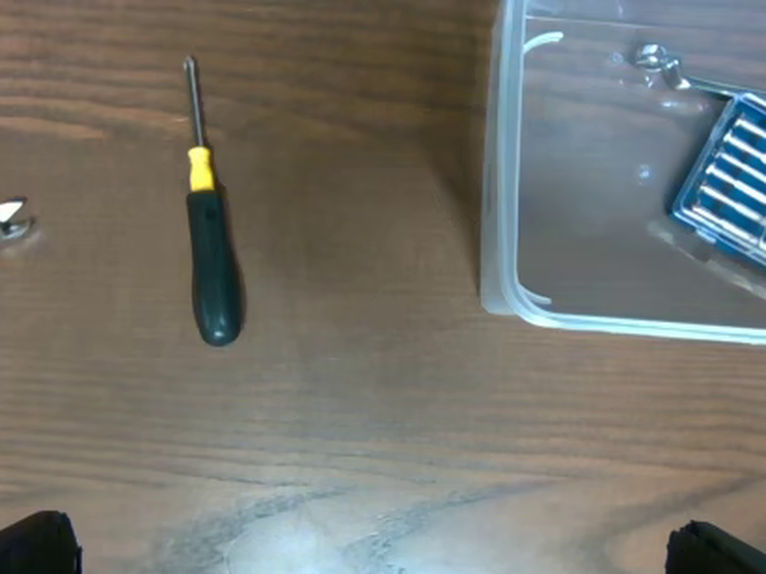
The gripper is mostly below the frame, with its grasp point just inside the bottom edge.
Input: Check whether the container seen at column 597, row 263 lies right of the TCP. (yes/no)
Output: yes
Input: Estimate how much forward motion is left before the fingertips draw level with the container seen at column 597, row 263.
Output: About 235 millimetres.
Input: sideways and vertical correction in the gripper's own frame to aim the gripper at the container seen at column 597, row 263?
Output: 118 millimetres right, 34 millimetres down.
